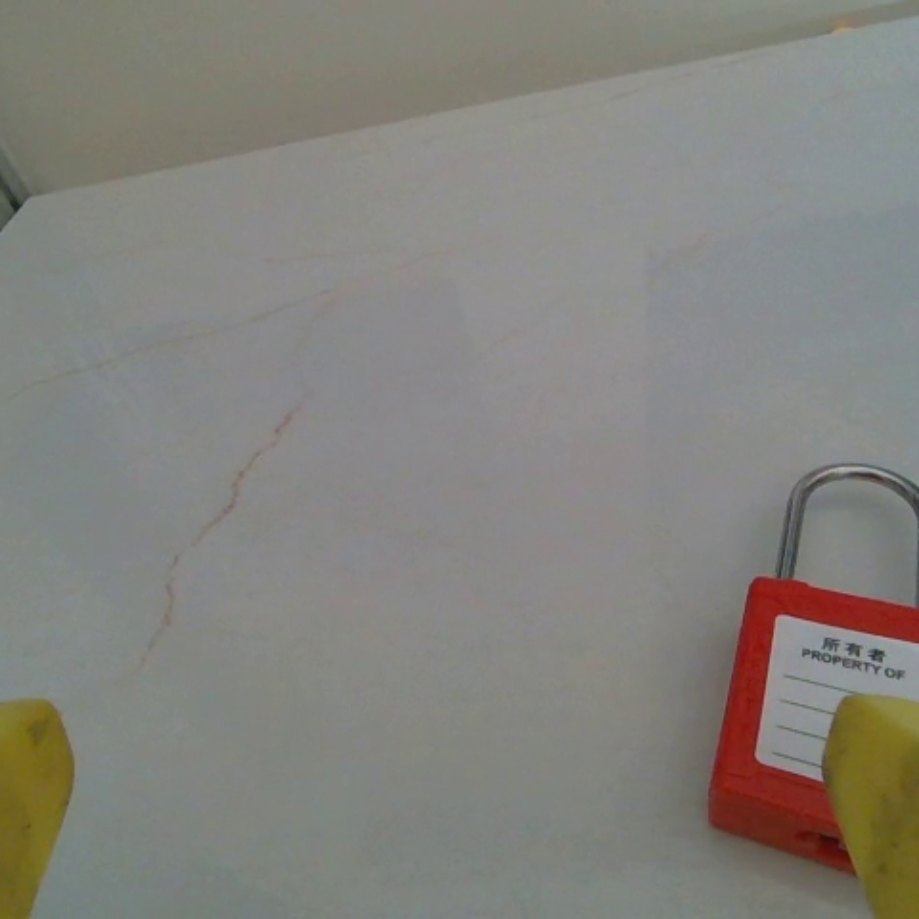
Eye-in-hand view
1. Is the tool tip closer to the silver shackle or the white label?
white label
